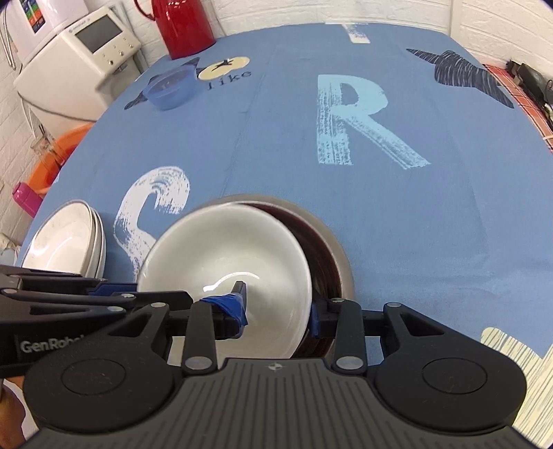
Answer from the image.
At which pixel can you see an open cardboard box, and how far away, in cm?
No open cardboard box in view, so I can't say.
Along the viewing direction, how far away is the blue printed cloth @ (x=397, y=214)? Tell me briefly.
It's about 20.5 cm away.
